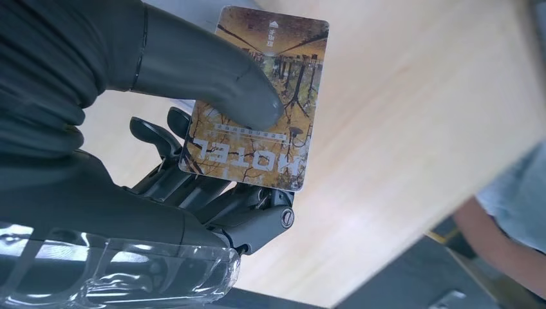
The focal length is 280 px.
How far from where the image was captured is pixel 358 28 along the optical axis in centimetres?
22.6

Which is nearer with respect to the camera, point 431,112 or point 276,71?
point 276,71

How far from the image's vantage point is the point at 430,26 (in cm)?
24.1

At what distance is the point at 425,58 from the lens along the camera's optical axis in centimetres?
25.8

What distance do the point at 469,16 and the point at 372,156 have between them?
15.5cm

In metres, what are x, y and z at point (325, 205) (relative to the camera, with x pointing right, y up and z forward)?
(0.066, -0.057, 0.341)

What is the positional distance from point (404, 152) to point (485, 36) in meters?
0.14

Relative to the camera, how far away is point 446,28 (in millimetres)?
245

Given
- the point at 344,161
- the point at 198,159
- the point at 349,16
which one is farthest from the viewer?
the point at 344,161

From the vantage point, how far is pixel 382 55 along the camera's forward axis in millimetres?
245

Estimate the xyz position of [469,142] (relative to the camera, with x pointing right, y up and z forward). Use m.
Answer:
(0.245, 0.020, 0.341)

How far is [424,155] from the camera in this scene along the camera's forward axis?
33.5 centimetres

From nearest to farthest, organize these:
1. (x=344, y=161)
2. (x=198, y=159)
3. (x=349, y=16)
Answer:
(x=198, y=159)
(x=349, y=16)
(x=344, y=161)

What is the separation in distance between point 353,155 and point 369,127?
0.04 m

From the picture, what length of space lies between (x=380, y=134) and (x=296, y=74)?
198 mm

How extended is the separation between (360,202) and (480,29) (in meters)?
0.22

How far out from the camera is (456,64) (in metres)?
0.27

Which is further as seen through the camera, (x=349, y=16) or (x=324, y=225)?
(x=324, y=225)

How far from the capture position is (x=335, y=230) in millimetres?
377

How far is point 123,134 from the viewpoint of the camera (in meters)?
0.23

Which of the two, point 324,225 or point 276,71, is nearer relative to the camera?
point 276,71

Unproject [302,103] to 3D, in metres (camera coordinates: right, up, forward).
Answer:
(0.014, 0.025, 0.128)

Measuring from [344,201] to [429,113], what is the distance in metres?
0.14
